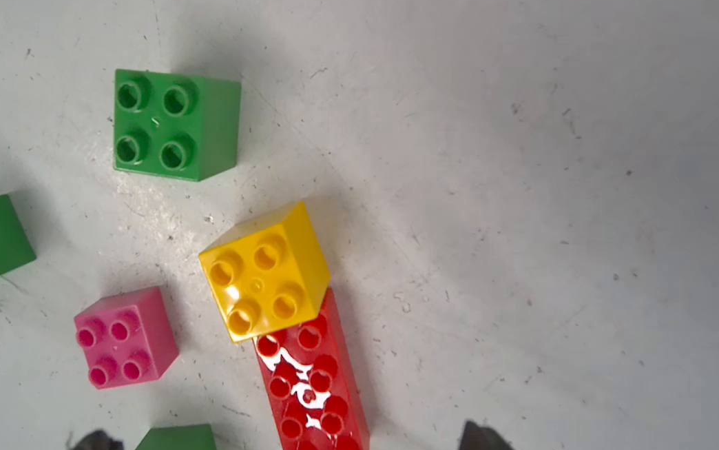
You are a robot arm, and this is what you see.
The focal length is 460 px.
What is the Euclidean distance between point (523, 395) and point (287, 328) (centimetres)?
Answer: Approximately 9.6 centimetres.
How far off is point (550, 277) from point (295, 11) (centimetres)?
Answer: Around 13.2 centimetres.
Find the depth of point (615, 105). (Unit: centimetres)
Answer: 17.0 centimetres.
